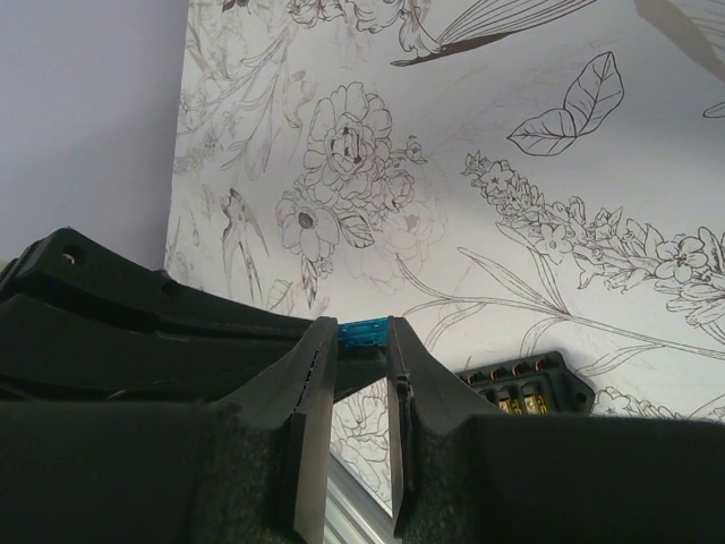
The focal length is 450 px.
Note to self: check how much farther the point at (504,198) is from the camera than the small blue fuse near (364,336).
The gap is 11.5 centimeters.
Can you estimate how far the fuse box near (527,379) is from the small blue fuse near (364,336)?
About 12.8 centimeters, straight-line.
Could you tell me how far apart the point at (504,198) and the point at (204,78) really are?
Looks like 44.6 centimeters.
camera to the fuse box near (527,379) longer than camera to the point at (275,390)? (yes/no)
Yes.
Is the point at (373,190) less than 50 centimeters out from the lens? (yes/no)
Yes.
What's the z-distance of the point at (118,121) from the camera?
Depth: 59.8 centimeters.
